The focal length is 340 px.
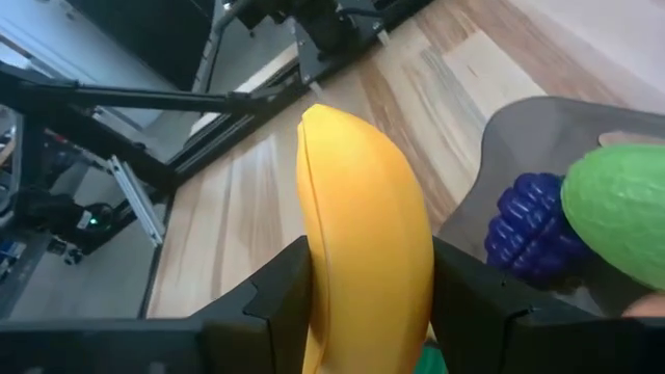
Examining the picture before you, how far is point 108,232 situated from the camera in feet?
2.108

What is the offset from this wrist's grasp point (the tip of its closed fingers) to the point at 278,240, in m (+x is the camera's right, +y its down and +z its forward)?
(-0.067, 0.035, 0.239)

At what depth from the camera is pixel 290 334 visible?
75 mm

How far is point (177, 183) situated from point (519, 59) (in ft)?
1.697

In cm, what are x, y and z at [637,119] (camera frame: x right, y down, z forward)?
(12.0, -2.7, 13.2)

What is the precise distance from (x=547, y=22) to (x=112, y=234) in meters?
0.742

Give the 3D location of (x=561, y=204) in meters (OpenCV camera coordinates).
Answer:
(0.109, 0.008, 0.160)

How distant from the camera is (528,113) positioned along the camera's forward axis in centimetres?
16.3

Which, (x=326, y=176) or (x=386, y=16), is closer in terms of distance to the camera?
(x=326, y=176)

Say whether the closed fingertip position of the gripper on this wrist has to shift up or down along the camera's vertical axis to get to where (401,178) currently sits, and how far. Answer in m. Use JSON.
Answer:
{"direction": "up", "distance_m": 0.021}

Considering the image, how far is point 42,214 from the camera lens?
58.0 centimetres

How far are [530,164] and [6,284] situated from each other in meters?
3.754

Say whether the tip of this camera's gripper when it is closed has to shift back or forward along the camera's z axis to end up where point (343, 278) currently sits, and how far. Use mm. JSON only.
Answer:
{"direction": "back", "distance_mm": 27}

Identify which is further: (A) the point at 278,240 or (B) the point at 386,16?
(B) the point at 386,16

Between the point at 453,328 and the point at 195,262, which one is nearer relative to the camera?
the point at 453,328

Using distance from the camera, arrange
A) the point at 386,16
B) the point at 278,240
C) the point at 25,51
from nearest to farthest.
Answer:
the point at 278,240 → the point at 386,16 → the point at 25,51

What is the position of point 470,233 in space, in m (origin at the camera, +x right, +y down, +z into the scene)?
(0.077, 0.026, 0.191)

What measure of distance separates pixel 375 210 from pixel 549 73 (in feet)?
0.835

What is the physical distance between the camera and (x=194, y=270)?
412mm

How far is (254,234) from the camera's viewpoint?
0.379 meters

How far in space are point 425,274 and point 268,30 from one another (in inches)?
147.68

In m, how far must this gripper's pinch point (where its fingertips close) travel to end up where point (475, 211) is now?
0.105

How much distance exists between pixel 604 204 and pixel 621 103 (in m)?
0.138

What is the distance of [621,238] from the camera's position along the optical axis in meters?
0.124

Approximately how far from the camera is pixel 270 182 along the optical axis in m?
0.412

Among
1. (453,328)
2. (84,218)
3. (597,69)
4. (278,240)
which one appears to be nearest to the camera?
(453,328)

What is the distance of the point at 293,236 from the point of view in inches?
13.28
